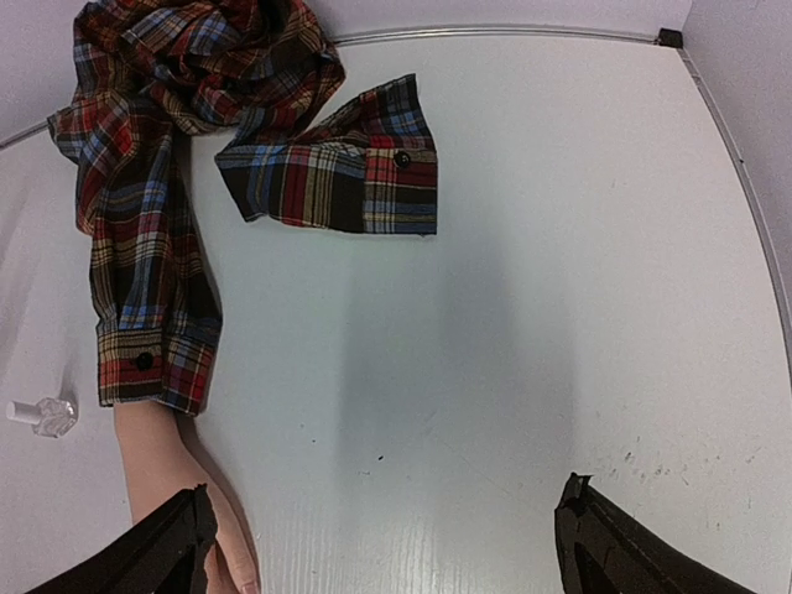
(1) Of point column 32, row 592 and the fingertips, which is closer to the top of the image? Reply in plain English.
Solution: The fingertips are nearer the top of the image than point column 32, row 592.
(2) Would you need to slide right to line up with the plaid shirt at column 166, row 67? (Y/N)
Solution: N
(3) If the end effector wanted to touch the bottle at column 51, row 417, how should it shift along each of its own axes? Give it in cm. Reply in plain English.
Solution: It's 29.1 centimeters to the left, 12.9 centimeters down and 14.3 centimeters forward.
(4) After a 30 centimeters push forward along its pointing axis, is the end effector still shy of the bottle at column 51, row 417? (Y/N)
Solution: N
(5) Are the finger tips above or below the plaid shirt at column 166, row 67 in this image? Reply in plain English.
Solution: In the image, the finger tips are below the plaid shirt at column 166, row 67.
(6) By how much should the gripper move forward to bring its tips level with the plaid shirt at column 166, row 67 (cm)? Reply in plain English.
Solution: Approx. 35.3 centimeters.
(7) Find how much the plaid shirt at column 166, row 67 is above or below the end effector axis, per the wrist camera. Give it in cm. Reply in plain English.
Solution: Estimate: 14.1 centimeters up.
